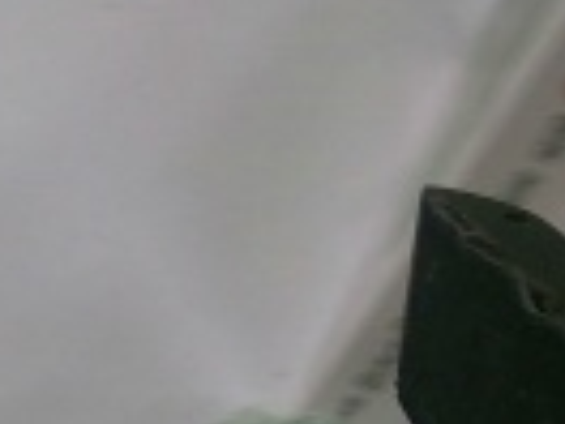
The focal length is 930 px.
Q1. Tell me the distance from the viewpoint to the surface at 32,79. Report lengths in inches. Number only.
A1. 10.8

Q2. distance the surface at 79,280 and the surface at 306,409
Report lengths in inches. Number only.
A2. 2.6

Q3. How far away from the viewer does the surface at 211,113 sit? Report lengths in inches. Number only.
A3. 11.4

Q4. Give me the direct distance from the surface at 134,44 to the surface at 490,383. Report lengths in inches. Number only.
A4. 8.9

Q5. Check whether the surface at 490,383 lies at a greater depth than the surface at 306,409.
A5. No.

Q6. How far does the surface at 57,164 sit from the surface at 211,113? Report lengths in inches. Number only.
A6. 2.2

Q7. How much farther off is the surface at 134,44 than the surface at 57,164? Report lengths in inches. Number only.
A7. 1.7

Q8. Along the viewing direction, how far away is the surface at 79,280? Report lengths in inches. Number only.
A8. 9.2

